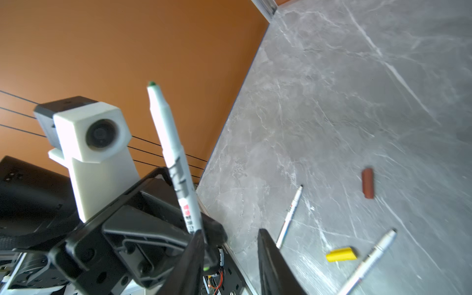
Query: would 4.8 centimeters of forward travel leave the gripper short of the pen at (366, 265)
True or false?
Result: true
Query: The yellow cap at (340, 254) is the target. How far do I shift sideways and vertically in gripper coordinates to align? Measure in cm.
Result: 16.7 centimeters right / 16.5 centimeters down
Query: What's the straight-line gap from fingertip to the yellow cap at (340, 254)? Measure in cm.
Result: 25.1 centimeters
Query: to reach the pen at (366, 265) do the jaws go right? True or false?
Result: true
